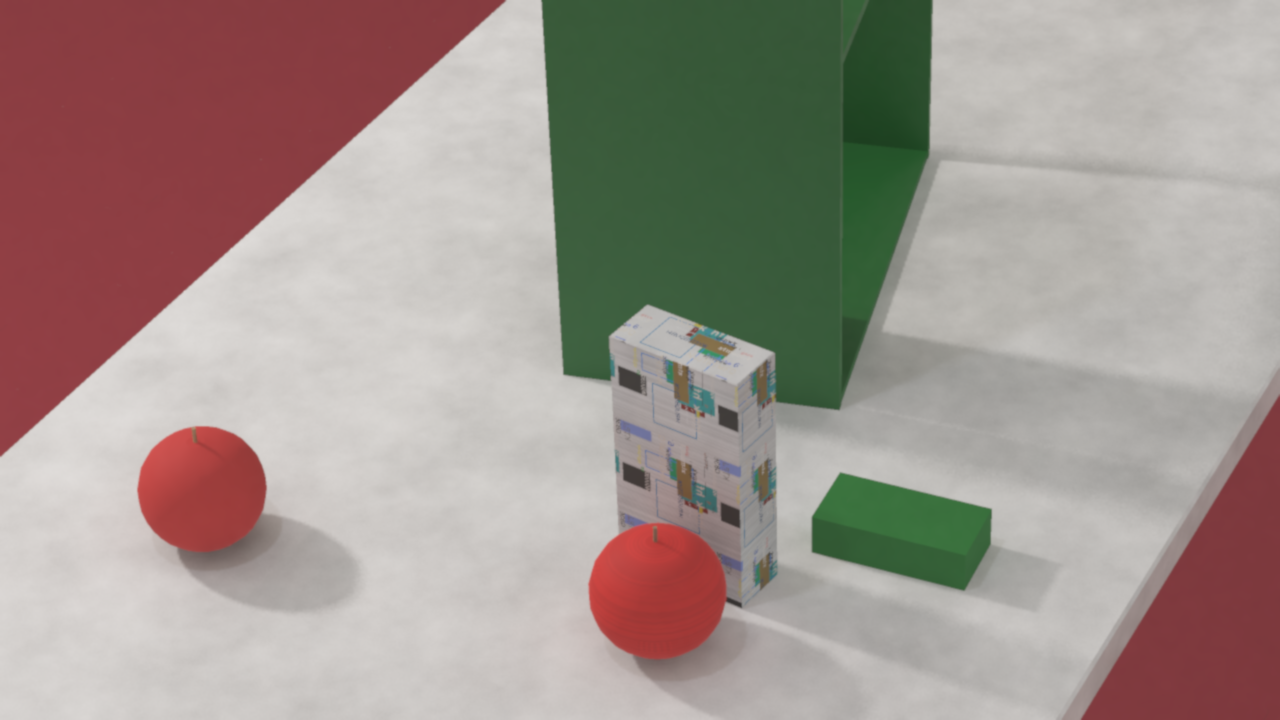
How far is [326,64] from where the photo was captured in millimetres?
3740

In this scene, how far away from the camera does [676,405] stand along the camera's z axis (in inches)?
71.67

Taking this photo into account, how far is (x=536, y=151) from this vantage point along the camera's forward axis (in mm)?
2293

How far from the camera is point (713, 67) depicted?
75.09 inches

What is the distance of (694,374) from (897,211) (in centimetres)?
44.4

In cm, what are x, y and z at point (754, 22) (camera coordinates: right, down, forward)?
(6.7, -19.7, 188.2)

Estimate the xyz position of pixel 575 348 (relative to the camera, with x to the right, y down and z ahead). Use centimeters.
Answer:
(-4.1, -0.7, 205.7)

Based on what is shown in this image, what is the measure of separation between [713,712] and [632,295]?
324 mm

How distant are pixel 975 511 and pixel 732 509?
15.9cm

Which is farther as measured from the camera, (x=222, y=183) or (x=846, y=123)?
(x=222, y=183)

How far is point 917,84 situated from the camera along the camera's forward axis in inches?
87.97

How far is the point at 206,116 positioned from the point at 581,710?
195.8cm

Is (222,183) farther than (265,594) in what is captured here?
Yes

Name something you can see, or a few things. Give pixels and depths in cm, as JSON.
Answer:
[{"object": "box", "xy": [698, 440], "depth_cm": 182.4}]

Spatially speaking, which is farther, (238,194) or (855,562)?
(238,194)

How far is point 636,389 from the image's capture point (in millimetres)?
1834

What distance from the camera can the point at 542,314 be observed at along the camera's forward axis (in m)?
2.13

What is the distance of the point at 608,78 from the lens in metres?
1.93
